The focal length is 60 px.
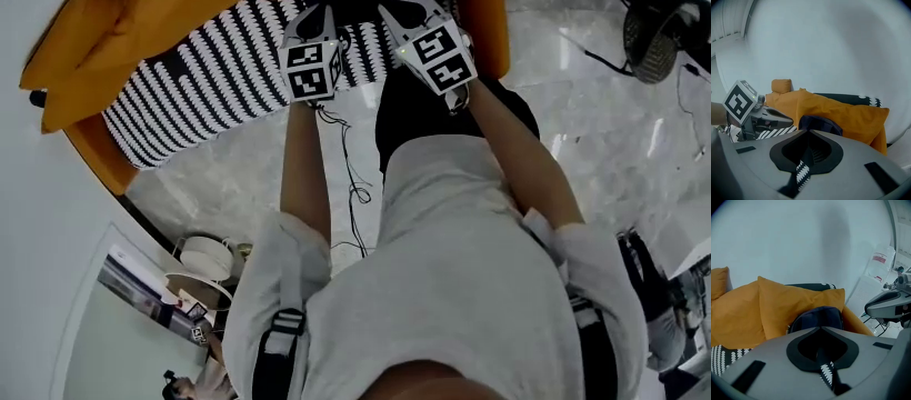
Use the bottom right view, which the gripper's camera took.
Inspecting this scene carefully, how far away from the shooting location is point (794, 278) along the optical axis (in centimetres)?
36.2

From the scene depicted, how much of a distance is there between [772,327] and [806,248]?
1.362 ft

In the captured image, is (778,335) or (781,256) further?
(781,256)

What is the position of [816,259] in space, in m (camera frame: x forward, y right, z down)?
(0.333, 0.029, -0.259)

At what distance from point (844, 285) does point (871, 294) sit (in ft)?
1.19

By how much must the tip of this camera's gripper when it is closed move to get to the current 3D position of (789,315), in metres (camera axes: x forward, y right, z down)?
(0.089, -0.099, 0.002)

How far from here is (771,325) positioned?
18.5 centimetres

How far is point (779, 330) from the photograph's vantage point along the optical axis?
0.19 metres

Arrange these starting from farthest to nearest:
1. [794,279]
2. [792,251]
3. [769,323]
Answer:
[794,279]
[792,251]
[769,323]

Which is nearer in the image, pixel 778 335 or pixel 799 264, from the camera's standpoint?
pixel 778 335

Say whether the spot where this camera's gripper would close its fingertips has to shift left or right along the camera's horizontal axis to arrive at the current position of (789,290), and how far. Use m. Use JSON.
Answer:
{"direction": "left", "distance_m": 0.107}

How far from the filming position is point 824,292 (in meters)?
0.33

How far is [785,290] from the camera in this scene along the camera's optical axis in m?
0.21

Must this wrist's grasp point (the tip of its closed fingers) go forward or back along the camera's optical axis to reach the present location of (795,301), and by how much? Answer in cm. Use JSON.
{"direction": "forward", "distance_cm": 10.7}

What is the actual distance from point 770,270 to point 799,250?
19.5 centimetres

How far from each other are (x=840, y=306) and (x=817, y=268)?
300mm

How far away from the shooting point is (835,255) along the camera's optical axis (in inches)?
13.53

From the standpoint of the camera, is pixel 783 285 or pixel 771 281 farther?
pixel 783 285

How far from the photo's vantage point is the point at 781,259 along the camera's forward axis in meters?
0.27

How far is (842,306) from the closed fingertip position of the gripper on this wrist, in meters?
0.31

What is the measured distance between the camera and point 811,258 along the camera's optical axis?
0.32 m

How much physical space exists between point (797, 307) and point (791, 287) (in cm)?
9.4

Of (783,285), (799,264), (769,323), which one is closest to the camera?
(769,323)

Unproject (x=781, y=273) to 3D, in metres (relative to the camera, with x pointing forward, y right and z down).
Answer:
(0.312, -0.177, -0.155)

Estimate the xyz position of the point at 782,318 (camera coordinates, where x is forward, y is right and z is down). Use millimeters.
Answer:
(187, -99, 61)

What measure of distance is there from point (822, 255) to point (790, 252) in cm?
20.4

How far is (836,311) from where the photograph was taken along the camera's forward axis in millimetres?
192
